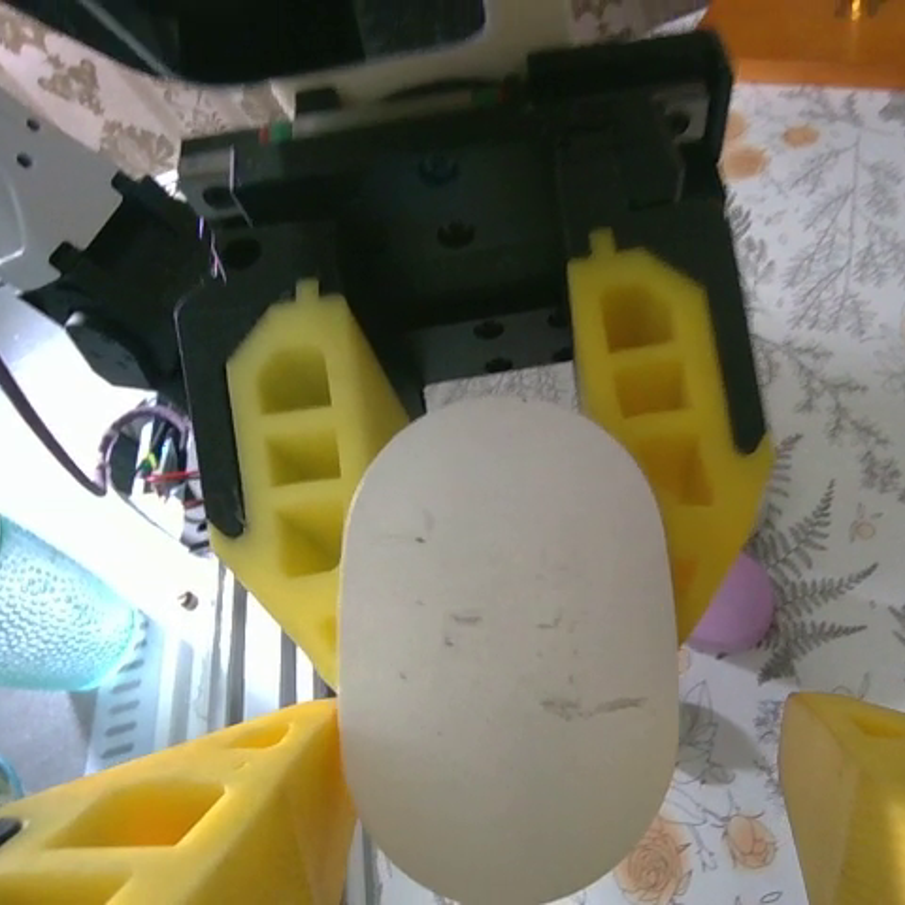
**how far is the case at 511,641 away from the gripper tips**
~1.9 cm

